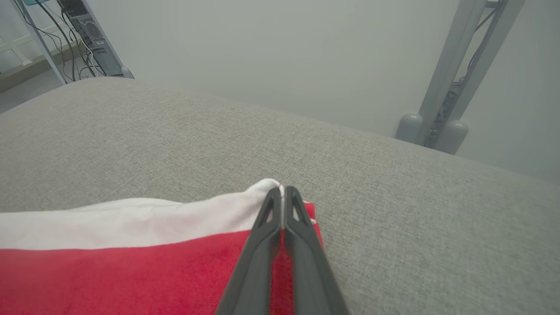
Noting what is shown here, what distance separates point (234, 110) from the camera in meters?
0.270

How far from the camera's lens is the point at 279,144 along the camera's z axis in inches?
7.97

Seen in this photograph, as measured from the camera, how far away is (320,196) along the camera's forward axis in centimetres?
15.1

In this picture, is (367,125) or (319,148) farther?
(367,125)

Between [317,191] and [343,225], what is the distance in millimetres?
32

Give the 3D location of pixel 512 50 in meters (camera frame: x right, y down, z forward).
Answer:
(0.332, -0.176, 0.285)

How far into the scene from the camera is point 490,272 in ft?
0.339

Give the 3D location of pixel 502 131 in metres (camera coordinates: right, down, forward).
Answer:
(0.385, -0.073, 0.354)

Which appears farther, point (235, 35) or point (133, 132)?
point (235, 35)

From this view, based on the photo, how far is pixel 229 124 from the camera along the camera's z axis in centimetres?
24.3

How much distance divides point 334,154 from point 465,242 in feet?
0.344

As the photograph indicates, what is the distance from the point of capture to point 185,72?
61.0 cm

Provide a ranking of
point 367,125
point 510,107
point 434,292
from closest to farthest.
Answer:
1. point 434,292
2. point 510,107
3. point 367,125

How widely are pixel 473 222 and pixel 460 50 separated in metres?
0.328

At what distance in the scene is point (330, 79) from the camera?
454 millimetres

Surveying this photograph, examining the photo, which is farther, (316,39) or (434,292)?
(316,39)

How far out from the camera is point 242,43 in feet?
1.679

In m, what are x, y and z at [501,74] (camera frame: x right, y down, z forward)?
(0.338, -0.152, 0.309)

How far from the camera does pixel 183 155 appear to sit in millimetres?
204

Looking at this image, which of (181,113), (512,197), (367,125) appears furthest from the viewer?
(367,125)

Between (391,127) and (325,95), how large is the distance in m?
0.160

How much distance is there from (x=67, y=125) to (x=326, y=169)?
36.4 cm

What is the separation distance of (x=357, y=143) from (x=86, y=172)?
0.257 m
